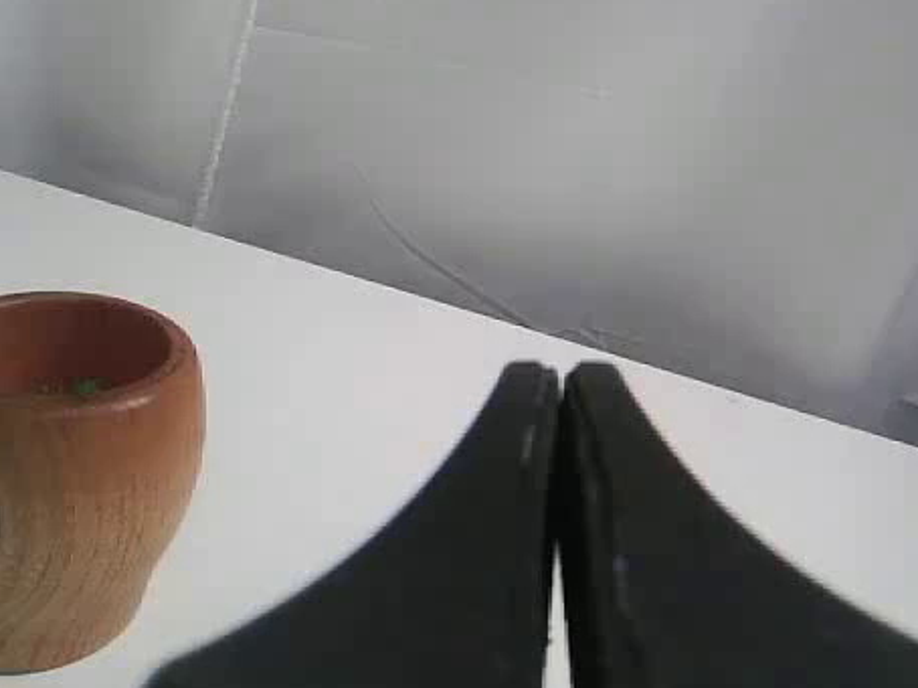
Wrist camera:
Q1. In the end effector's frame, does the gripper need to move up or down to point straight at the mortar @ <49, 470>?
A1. down

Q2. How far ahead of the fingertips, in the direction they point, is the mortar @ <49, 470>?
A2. 6.5in

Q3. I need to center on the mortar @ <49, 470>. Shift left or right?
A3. left

